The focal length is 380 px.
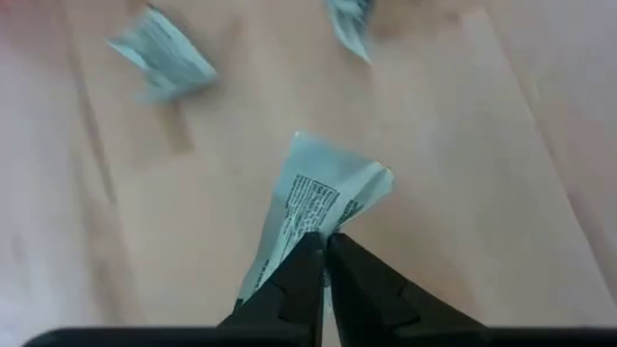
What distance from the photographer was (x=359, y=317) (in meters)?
0.074

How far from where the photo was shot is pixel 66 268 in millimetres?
164

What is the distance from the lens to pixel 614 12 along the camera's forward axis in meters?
0.142

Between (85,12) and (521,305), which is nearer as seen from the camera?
(521,305)

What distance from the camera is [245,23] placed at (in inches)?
6.40

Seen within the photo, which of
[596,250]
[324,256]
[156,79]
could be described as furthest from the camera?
[156,79]

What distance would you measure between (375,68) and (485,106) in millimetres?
44

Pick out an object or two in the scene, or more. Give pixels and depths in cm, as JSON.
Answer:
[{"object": "packet", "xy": [308, 229], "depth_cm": 11.0}]

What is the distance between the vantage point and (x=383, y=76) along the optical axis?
5.98 inches

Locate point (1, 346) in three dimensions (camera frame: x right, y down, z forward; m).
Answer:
(-0.143, 0.081, 0.165)

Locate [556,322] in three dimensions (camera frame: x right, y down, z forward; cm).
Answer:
(8.8, 5.3, 13.4)

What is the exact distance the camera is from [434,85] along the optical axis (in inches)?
5.85

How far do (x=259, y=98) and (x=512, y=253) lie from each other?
0.376 ft

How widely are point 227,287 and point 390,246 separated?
0.068 metres

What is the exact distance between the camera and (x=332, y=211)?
111 mm

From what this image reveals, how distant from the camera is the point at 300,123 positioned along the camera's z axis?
0.155 metres

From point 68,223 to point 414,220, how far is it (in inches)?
6.00

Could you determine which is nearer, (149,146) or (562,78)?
(562,78)
